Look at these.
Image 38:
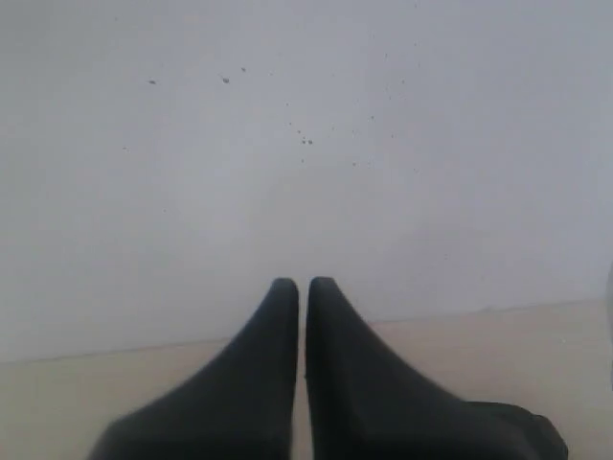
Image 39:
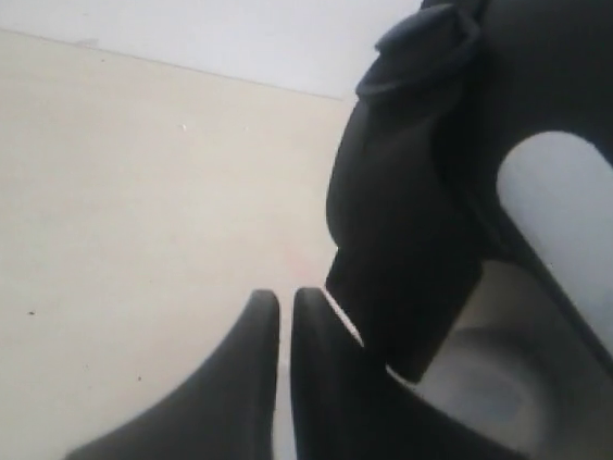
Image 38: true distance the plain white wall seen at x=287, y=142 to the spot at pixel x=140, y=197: 209mm
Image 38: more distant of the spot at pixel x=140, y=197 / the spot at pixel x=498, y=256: the spot at pixel x=498, y=256
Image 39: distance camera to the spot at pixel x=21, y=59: 482mm
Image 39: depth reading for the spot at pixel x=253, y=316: 101mm
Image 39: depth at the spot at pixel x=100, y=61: 554mm
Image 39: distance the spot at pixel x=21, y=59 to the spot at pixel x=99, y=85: 73mm
